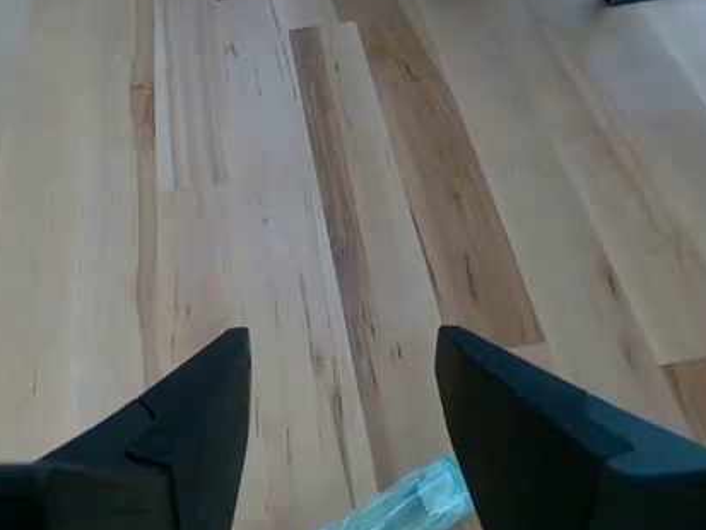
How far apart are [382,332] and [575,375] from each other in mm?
85

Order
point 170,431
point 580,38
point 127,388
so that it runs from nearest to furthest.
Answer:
point 170,431, point 127,388, point 580,38

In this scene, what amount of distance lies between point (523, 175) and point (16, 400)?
0.274 metres

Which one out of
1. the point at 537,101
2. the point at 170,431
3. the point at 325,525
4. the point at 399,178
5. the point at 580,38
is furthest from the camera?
the point at 580,38

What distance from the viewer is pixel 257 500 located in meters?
0.224

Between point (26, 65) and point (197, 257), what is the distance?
19.3 centimetres

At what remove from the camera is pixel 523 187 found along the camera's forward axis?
0.980ft

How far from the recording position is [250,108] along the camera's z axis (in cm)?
32.2

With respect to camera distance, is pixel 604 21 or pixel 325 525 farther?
pixel 604 21

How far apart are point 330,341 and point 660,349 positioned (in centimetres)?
14.6

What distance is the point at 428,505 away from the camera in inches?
8.47

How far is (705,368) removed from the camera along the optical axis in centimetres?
25.6

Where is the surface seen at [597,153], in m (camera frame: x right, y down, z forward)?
(0.131, -0.061, 0.310)

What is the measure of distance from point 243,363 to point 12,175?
279 mm

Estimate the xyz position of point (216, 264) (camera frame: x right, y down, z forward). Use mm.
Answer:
(-69, 0, 273)

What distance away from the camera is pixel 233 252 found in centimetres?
27.7

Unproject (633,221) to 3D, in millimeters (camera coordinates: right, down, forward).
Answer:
(139, -22, 290)

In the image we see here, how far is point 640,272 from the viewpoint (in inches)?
10.91

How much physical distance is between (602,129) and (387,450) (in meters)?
0.213

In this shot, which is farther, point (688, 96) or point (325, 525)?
point (688, 96)

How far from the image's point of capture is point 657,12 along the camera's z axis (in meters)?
0.363

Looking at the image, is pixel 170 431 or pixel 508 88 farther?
pixel 508 88

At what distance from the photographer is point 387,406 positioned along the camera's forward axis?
0.243 meters
